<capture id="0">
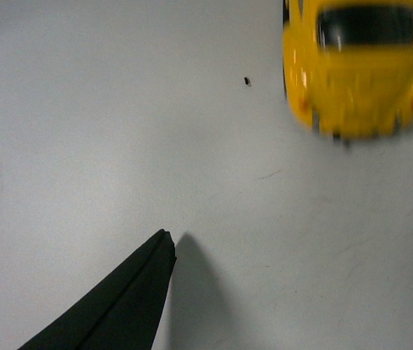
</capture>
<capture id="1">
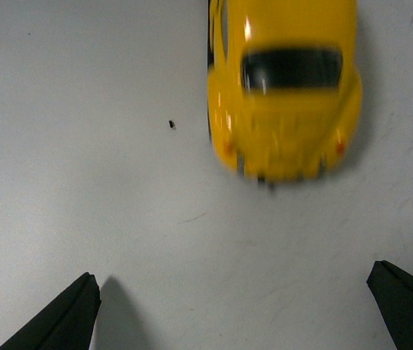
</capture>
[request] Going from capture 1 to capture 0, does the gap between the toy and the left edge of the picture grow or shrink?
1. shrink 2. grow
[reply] 2
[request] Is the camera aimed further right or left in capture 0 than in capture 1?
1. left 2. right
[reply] 1
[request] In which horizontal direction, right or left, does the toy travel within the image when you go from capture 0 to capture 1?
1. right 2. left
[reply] 2
